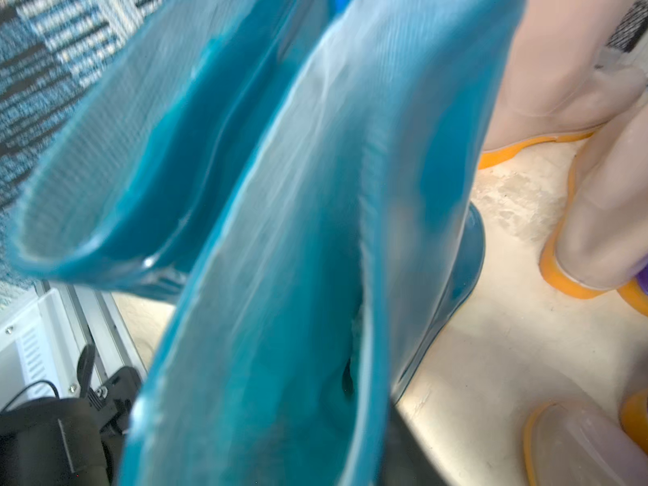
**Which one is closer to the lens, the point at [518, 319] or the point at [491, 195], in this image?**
point at [518, 319]

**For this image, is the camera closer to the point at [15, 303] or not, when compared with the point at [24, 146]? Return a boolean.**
false

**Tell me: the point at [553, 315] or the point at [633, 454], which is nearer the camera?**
point at [633, 454]

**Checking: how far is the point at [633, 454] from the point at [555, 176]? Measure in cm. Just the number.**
28.0

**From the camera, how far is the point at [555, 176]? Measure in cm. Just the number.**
35.5

